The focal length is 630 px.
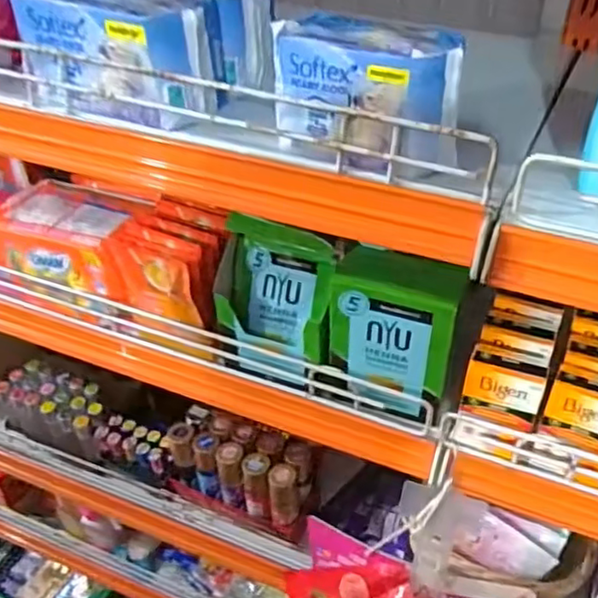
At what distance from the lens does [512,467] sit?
0.448m

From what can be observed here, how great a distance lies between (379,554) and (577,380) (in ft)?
0.827

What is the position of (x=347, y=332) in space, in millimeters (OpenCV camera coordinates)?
(38, 27, 464)

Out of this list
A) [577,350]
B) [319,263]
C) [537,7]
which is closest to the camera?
[577,350]

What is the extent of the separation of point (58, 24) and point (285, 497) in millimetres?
472

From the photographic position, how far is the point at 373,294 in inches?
17.15

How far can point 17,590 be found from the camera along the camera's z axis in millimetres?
1197

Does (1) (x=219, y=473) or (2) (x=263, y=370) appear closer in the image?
(2) (x=263, y=370)

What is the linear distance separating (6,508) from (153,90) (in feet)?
2.915

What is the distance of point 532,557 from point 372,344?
257mm

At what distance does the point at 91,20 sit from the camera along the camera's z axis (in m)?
0.421

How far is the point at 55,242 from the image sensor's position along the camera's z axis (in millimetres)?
553

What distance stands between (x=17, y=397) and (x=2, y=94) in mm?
449

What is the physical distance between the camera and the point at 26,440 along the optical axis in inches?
33.67

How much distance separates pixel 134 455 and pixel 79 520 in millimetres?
274

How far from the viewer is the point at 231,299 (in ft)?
1.701

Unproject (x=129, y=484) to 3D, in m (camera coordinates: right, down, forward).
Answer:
(-0.216, 0.242, 0.798)

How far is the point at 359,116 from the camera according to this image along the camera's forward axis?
0.376 m

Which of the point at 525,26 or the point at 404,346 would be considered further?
the point at 525,26

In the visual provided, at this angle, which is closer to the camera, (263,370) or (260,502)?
(263,370)

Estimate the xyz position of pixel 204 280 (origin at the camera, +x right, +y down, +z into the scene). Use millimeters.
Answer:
(-73, -12, 508)

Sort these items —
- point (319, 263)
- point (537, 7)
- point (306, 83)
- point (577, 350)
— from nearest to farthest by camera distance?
point (306, 83) < point (577, 350) < point (319, 263) < point (537, 7)

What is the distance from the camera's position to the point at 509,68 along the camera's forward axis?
59.9 centimetres
